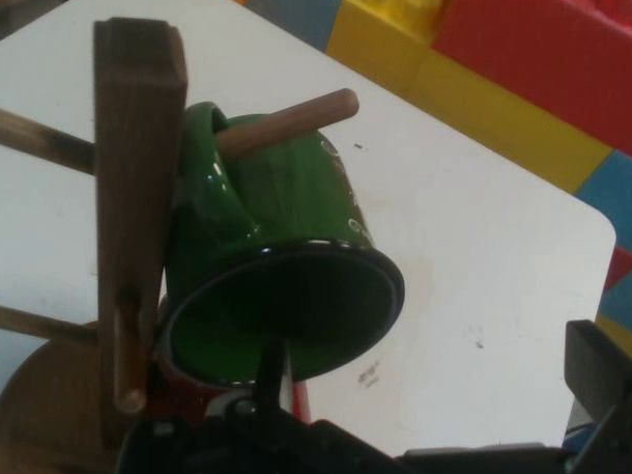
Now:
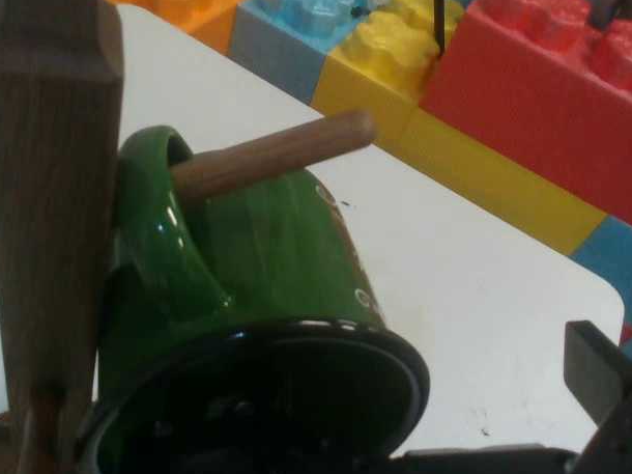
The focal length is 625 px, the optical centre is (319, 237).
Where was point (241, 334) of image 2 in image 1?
[267, 249]
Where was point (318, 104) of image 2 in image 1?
[334, 48]
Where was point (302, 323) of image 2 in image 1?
[309, 242]
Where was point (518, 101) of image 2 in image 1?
[527, 40]
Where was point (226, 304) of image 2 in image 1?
[255, 230]
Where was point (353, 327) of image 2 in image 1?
[348, 245]
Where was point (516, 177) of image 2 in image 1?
[525, 115]
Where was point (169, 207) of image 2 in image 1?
[215, 163]
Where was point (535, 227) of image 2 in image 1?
[543, 163]
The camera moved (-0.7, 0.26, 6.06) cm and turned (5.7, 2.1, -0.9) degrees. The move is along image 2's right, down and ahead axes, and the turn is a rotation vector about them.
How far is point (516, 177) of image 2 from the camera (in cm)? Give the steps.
Same point in image 1: (525, 115)
Lens distortion: small
Corrected for the turn = (525, 115) rotated by (-5.7, -2.1, 0.9) degrees = (499, 182)
Shift in x = 499 - 516 = -17 px
Pixels from centre = 499 - 319 = 180 px
Depth = (focal length * move right - pixels from centre * move ahead) / shift = (625 * (-0.7) - 180 * 6.06) / (-17) = (-437.5 - 1090.8) / (-17) = -1528.3 / (-17) = 89.9 cm
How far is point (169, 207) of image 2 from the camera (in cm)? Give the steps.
Same point in image 1: (215, 163)
Lens distortion: small
Corrected for the turn = (215, 163) rotated by (-5.7, -2.1, 0.9) degrees = (193, 223)
Shift in x = 193 - 169 = 24 px
Pixels from centre = 193 - 319 = -126 px
Depth = (focal length * move right - pixels from centre * move ahead) / shift = (625 * (-0.7) - (-126) * 6.06) / 24 = (-437.5 - (-763.56)) / 24 = 326.06 / 24 = 13.6 cm
